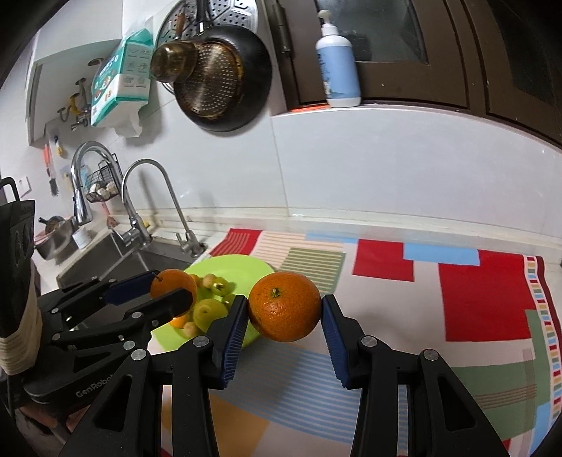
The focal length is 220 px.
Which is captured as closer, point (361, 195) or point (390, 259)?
point (390, 259)

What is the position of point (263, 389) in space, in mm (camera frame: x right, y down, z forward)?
(-24, 169, 206)

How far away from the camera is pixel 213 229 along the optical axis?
21.69 inches

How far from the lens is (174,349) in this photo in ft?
0.811

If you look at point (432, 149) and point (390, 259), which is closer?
point (432, 149)

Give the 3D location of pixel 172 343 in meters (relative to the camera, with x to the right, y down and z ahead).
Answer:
(-0.159, 0.145, 0.257)

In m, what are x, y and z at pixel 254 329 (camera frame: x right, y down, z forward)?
(-0.039, 0.113, 0.261)

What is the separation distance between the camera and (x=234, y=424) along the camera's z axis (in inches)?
6.65

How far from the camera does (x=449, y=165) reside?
26.1 centimetres

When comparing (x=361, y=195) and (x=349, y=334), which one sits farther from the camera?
(x=361, y=195)

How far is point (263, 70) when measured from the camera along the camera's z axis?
0.275 meters

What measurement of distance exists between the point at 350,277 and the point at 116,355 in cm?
32.2

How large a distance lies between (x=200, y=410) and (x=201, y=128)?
0.494 m

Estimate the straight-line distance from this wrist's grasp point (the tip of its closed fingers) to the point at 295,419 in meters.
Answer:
0.155

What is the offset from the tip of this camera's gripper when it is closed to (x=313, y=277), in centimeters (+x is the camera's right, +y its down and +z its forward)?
(4.7, 2.1, 21.9)

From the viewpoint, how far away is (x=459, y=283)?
0.259 m

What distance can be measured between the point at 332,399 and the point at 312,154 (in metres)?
0.366

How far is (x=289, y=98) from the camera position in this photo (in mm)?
366

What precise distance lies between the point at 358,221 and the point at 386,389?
0.364 m

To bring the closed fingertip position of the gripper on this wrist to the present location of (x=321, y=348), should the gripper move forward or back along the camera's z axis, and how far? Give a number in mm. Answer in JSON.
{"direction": "forward", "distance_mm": 112}

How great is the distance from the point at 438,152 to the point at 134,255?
2.693ft

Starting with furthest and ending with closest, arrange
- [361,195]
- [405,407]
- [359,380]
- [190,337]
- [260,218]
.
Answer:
[260,218], [361,195], [190,337], [405,407], [359,380]

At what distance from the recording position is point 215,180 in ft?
1.565

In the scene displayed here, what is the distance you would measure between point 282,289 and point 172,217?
2.052 ft

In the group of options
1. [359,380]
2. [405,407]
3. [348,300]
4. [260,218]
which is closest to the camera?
[359,380]

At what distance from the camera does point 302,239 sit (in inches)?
16.82

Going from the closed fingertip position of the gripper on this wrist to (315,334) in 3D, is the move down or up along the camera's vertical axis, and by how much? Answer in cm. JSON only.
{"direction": "down", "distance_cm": 8.3}
